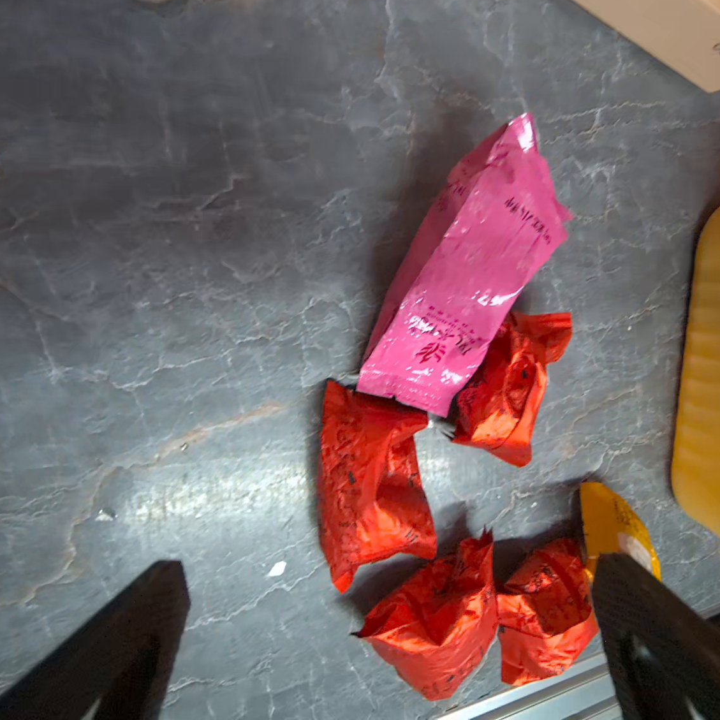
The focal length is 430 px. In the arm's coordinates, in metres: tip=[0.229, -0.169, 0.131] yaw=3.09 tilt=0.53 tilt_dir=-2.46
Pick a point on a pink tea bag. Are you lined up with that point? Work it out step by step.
Pink tea bag: at (460, 273)
Going straight down, the gripper lands at: (290, 417)
Error right in the picture ≈ 0.065 m
Error up in the picture ≈ 0.063 m
Picture right, in the arm's axes = (cos(yaw), sin(yaw)) = (cos(3.09), sin(3.09)) = (-0.999, 0.052)
Picture up, in the arm's axes = (-sin(yaw), cos(yaw)) = (-0.052, -0.999)
Move = error right × picture right + error up × picture up = 0.065 × (-0.999, 0.052) + 0.063 × (-0.052, -0.999) = (-0.068, -0.060) m
New position = tip + move = (0.229, -0.169) + (-0.068, -0.060) = (0.161, -0.229) m
Length of the move = √((-0.068)² + (-0.060)²) = 0.091 m
Lined up (within 0.02 m)? 0.091 ≥ 0.02, so no
